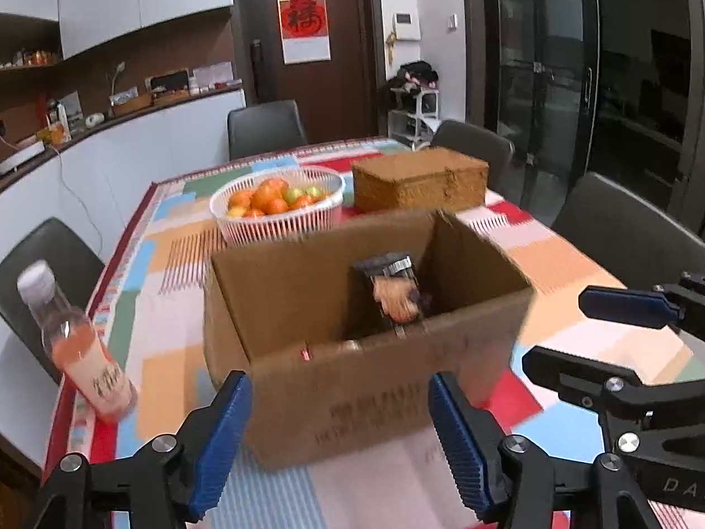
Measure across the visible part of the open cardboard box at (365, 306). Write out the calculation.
Real size ~ 20.2 cm
Opposite edges: (347, 222), (395, 438)
Size in pixels = sqrt((395 - 347)**2 + (438 - 222)**2) = 221 px
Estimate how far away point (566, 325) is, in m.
0.386
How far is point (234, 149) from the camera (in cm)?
153.6
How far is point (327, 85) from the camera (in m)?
2.163
